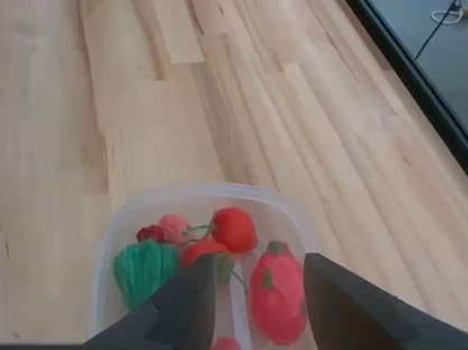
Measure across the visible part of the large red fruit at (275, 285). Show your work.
Physical span ≈ 7.7 cm
Endpoints: (272, 241), (281, 344)
Span in the image = √((281 − 272)² + (344 − 241)²) = 103 px
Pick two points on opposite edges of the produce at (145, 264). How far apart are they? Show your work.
Physical span ≈ 4.7 cm
Endpoints: (119, 289), (168, 244)
Span in the image = √((168 − 119)² + (289 − 244)²) = 67 px
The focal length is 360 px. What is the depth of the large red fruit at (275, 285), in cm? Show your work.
Distance from the camera = focal length × physical span / span in the image = 360 × 7.7 / 103 = 26.9 cm
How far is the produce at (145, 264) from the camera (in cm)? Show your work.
Distance from the camera = focal length × physical span / span in the image = 360 × 4.7 / 67 = 25.3 cm
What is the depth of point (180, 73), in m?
0.431
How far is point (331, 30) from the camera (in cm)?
51.3
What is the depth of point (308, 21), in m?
0.517
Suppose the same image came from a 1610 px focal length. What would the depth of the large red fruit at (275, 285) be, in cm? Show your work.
Distance from the camera = focal length × physical span / span in the image = 1610 × 7.7 / 103 = 120.4 cm
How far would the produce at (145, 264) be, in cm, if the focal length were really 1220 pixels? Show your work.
Distance from the camera = focal length × physical span / span in the image = 1220 × 4.7 / 67 = 85.6 cm
